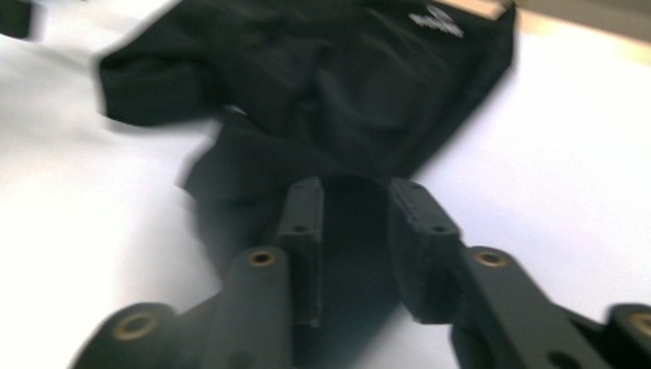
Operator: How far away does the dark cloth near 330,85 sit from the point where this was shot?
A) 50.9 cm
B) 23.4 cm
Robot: B
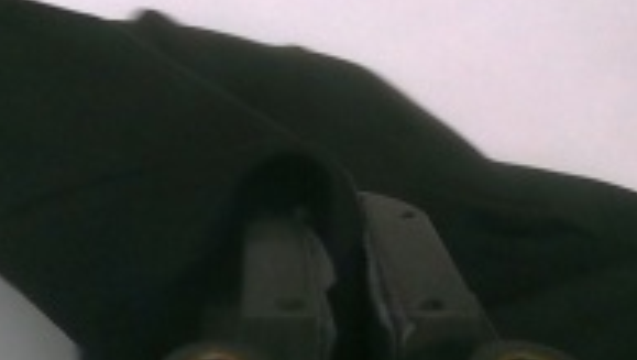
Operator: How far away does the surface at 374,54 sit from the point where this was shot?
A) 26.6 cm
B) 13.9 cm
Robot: A
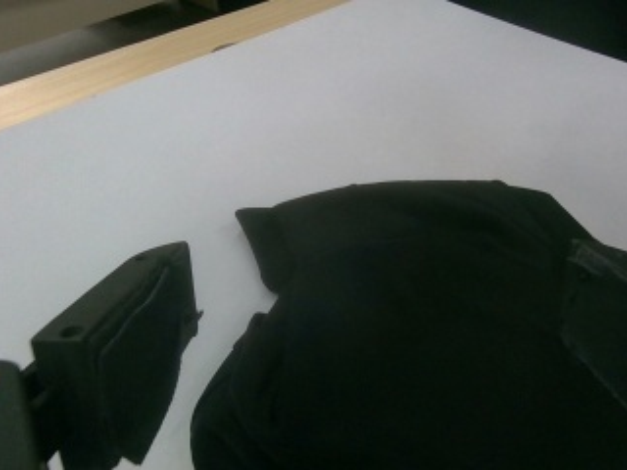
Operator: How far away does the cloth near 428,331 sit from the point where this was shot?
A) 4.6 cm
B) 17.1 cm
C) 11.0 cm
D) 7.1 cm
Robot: B
